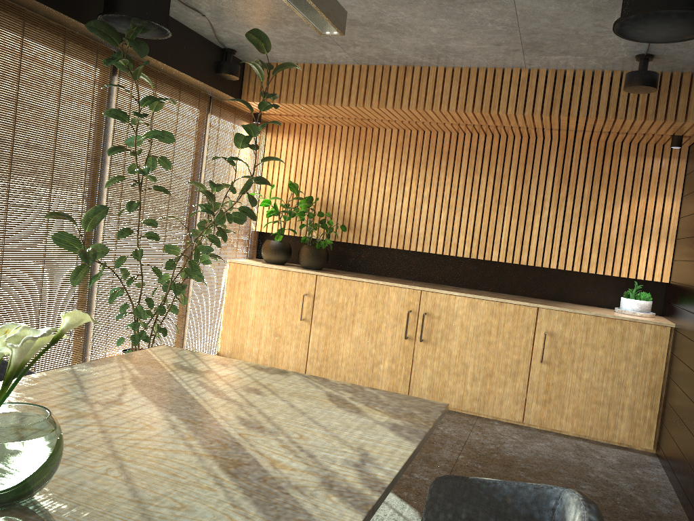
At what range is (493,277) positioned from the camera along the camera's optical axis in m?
7.07

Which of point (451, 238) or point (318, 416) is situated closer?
point (318, 416)

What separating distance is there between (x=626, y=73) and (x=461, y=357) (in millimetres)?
3138

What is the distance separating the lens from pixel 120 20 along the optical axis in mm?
4207

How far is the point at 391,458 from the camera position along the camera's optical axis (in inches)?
91.2

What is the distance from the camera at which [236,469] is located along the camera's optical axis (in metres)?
2.04

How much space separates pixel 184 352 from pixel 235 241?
12.7 feet

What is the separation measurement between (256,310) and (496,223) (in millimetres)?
3022

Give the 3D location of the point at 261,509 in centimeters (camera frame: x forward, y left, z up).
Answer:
(178, 25, -74)

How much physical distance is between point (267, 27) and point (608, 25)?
2816 millimetres

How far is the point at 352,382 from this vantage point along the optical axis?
680 centimetres

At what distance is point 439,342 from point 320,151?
283 cm

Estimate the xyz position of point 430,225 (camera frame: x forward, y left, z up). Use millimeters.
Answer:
(7108, -990, 413)

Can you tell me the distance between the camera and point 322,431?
99.8 inches

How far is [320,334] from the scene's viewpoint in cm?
693

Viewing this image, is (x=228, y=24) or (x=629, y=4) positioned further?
(x=228, y=24)

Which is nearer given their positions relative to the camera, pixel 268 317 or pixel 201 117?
pixel 201 117

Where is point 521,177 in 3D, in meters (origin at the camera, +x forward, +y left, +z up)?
(6.76, -1.96, 0.93)

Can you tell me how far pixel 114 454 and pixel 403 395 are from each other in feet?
5.36

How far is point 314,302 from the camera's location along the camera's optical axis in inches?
274

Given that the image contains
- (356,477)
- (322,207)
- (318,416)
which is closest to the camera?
(356,477)

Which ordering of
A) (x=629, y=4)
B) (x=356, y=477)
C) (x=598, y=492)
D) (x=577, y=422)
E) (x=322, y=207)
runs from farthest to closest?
(x=322, y=207) → (x=577, y=422) → (x=598, y=492) → (x=629, y=4) → (x=356, y=477)

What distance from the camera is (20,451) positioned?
1550 millimetres
